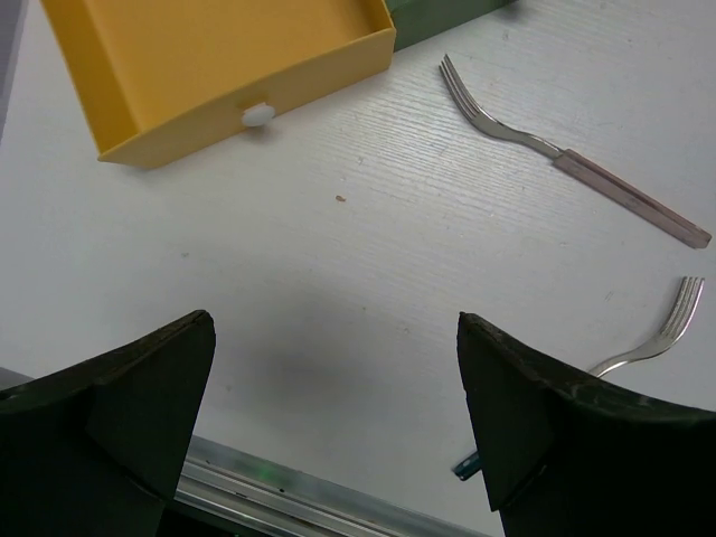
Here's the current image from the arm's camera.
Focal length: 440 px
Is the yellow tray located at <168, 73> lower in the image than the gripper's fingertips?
No
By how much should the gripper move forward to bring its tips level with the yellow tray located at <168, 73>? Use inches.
Around 8.6 inches
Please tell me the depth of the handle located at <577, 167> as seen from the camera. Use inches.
Around 11.5 inches
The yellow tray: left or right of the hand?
Left
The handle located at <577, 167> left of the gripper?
No
